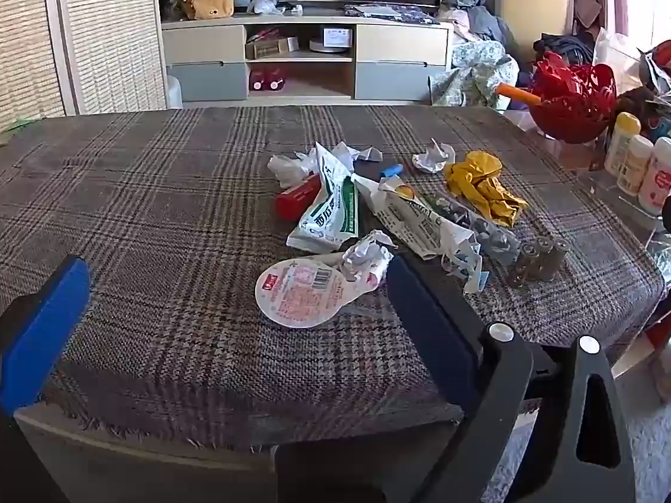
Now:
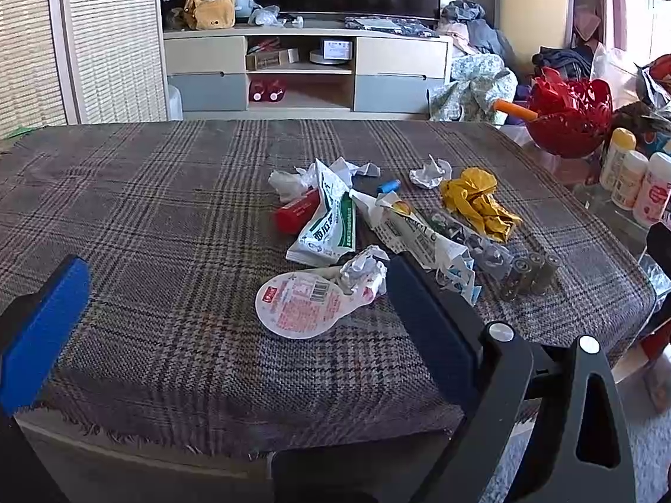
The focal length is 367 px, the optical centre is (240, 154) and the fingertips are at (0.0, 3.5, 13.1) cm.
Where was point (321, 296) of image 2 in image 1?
[324, 283]
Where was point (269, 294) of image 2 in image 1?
[270, 282]
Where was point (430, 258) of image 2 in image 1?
[435, 243]
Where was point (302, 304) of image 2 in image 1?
[304, 291]
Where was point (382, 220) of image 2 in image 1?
[385, 205]
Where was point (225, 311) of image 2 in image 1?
[225, 300]
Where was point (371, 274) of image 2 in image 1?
[375, 260]
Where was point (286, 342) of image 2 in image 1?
[288, 331]
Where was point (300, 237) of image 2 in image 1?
[301, 222]
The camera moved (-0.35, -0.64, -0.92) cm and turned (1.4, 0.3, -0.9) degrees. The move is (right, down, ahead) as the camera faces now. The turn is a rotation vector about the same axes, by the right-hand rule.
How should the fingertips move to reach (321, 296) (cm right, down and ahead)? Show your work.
Same point in image 1: (324, 283)
Lens distortion: small
Without the rotation = (324, 283) rotated by (-1.4, -0.3, 0.9) degrees = (321, 294)
Shift in y = 294 - 296 = -2 px, too small to triangulate
Depth ≈ 26.8 cm
Right of the camera ≈ 6.4 cm
Down from the camera ≈ 11.1 cm
From the fingertips = (right, down, depth) - fingertips = (6.4, 11.1, 26.8) - (0.0, 3.5, 13.1) = (6.4, 7.6, 13.7) cm
If I closed now, would that point be between the fingertips? no
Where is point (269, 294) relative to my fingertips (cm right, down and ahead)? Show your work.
Same point in image 1: (270, 282)
Lens distortion: small
Without the rotation = (270, 282) rotated by (-1.4, -0.3, 0.9) degrees = (266, 293)
Shift in x = 266 - 269 = -3 px, too small to triangulate
Depth ≈ 27.4 cm
Right of the camera ≈ 2.3 cm
Down from the camera ≈ 11.0 cm
From the fingertips = (right, down, depth) - fingertips = (2.3, 11.0, 27.4) - (0.0, 3.5, 13.1) = (2.3, 7.5, 14.3) cm
If I closed now, would that point be between the fingertips? no
